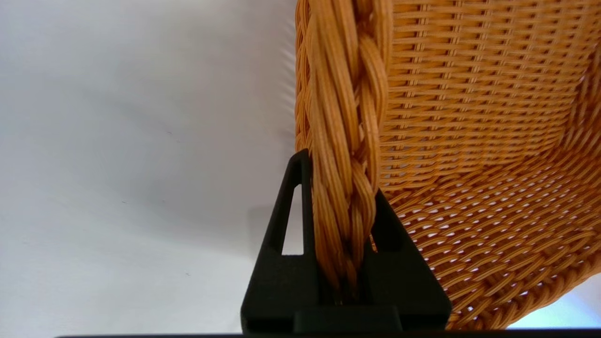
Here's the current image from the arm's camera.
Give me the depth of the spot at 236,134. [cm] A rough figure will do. Around 17 centimetres.
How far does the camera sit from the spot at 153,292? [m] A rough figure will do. About 0.19 metres.
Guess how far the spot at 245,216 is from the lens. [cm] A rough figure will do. I'd say 20 centimetres.
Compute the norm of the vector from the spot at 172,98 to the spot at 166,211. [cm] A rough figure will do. roughly 7 centimetres
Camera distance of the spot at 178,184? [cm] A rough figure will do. Close to 17 centimetres.
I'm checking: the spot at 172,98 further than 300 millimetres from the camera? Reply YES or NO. NO
